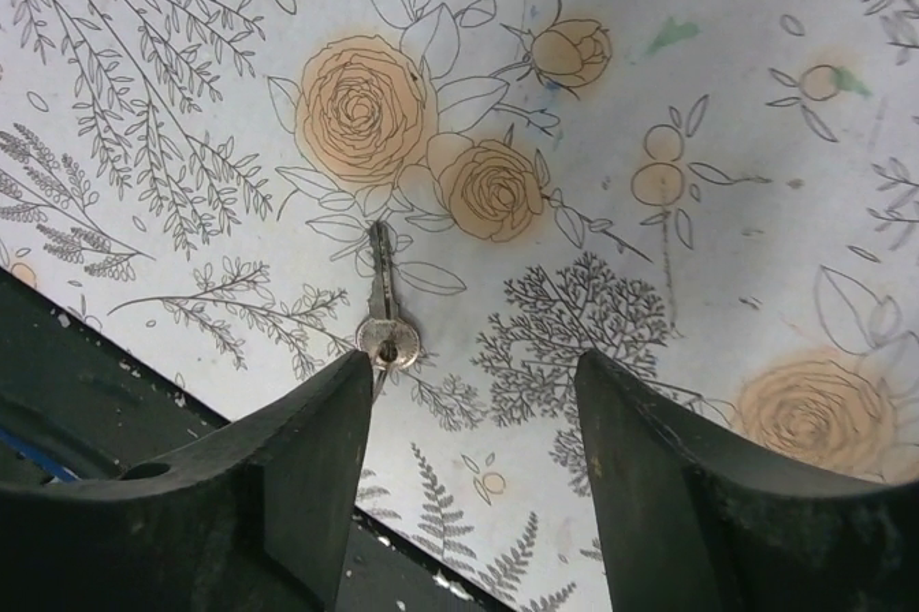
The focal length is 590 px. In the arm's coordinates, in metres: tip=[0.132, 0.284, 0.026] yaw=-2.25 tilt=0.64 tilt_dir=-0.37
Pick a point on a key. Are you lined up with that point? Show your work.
Key: at (387, 339)
Spot straight below the gripper: (490, 334)
Error right in the picture ≈ -0.031 m
Error up in the picture ≈ -0.003 m
Picture right, in the arm's axes = (cos(yaw), sin(yaw)) = (cos(-2.25), sin(-2.25)) = (-0.628, -0.778)
Picture up, in the arm's axes = (-sin(yaw), cos(yaw)) = (0.778, -0.628)
Move = error right * picture right + error up * picture up = -0.031 * (-0.628, -0.778) + (-0.003) * (0.778, -0.628) = (0.017, 0.026) m
Goal = tip + move = (0.132, 0.284) + (0.017, 0.026) = (0.149, 0.310) m
Length of the move = sqrt(0.017^2 + 0.026^2) = 0.031 m
Lined up (within 0.02 m)? 0.031 >= 0.02, so no
